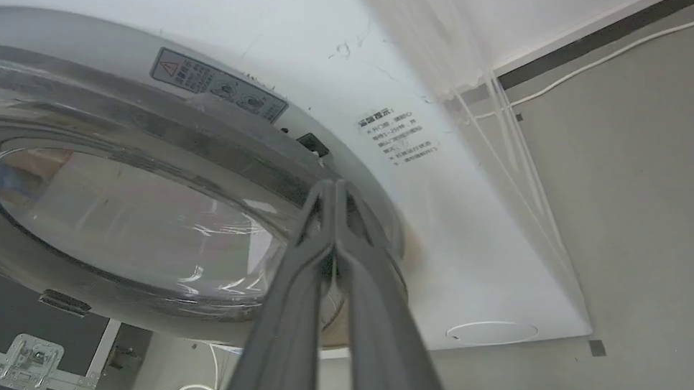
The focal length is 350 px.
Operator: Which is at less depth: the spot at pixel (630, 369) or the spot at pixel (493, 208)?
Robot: The spot at pixel (493, 208).
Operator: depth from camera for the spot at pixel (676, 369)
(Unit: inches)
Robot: ~16.8 in.
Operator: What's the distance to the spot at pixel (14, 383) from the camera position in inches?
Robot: ~31.3 in.
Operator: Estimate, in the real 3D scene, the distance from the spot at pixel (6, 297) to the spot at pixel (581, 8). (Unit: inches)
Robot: ~56.0 in.
